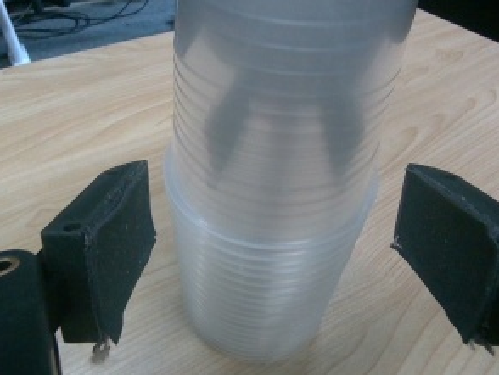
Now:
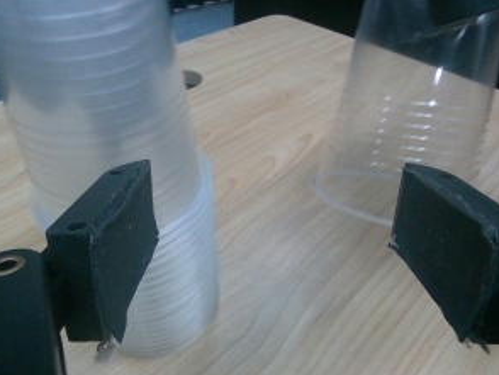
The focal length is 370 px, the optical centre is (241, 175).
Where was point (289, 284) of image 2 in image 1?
[401, 299]
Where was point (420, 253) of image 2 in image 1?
on the gripper
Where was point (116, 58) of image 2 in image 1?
[366, 3]
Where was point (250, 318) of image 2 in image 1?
[358, 332]
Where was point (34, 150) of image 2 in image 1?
[206, 115]
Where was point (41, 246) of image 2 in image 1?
hidden
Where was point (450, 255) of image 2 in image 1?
on the gripper
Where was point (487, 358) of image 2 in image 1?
out of view
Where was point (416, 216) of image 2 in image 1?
on the gripper
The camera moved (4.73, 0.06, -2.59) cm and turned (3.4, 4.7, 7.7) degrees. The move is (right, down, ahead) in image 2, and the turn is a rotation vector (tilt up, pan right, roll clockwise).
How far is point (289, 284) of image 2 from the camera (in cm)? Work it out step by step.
Same point in image 1: (401, 299)
Lens distortion: small
Without the rotation = (401, 299) rotated by (-3.4, -4.7, -7.7) degrees = (385, 299)
Parallax in x = 385 − 289 = 96 px
Pixels from centre = 385 − 241 = 144 px
Depth = (focal length × move right − pixels from centre × move ahead) / parallax = (370 × 4.73 − 144 × (-2.59)) / 96 = (1750.1 − (-372.96)) / 96 = 2123.06 / 96 = 22.1 cm
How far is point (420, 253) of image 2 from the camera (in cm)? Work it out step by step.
Same point in image 1: it moves with the camera, so can't triangulate
Depth by eye ≈ 9.1 cm
